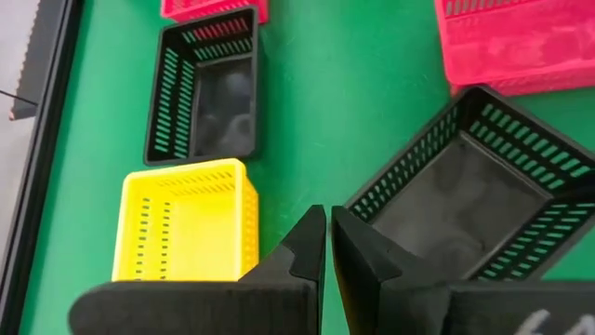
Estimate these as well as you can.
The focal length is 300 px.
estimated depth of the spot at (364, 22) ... 32.0 cm
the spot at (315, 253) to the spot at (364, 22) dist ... 31.3 cm
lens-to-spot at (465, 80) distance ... 21.5 cm
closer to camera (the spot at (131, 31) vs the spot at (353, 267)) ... the spot at (353, 267)
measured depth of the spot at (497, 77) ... 20.9 cm
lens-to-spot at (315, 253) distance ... 7.0 cm
